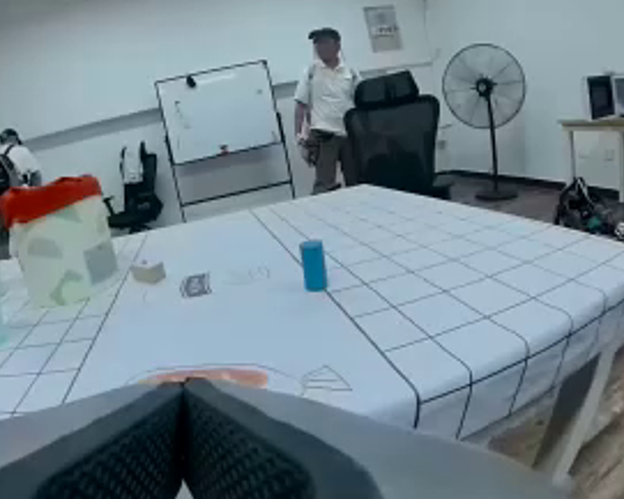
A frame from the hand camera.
- What's the depth of the spot at pixel (362,272) in this frame, in inches? Just the number.
= 19.7
- How far does the camera sit from the spot at pixel (102,373), in inches? Just the number.
= 12.1
- What distance is the spot at pixel (286,369) from the camera at, in inches? Just the number.
= 12.5
